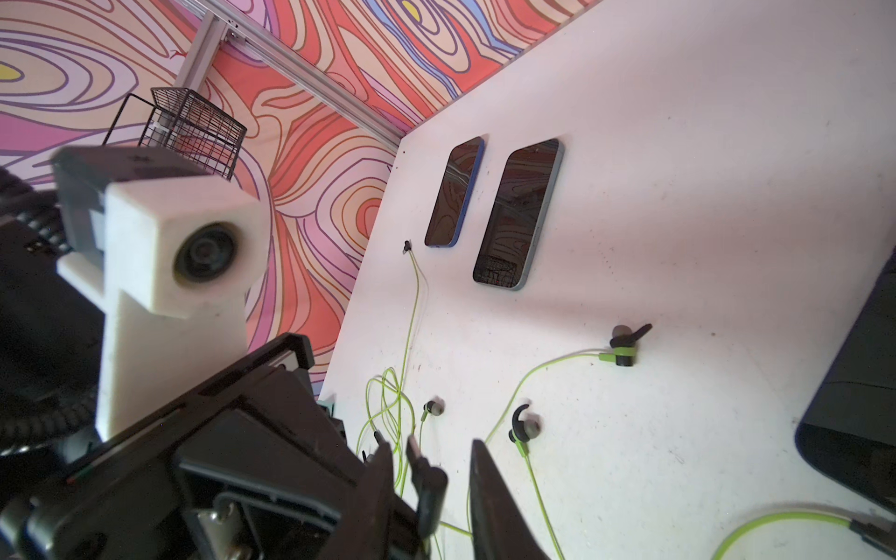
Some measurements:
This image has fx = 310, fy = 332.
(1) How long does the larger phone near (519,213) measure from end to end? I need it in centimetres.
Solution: 15.1 cm.
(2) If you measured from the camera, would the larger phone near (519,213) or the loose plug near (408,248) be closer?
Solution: The larger phone.
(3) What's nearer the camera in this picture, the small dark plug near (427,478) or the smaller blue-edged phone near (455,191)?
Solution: The small dark plug.
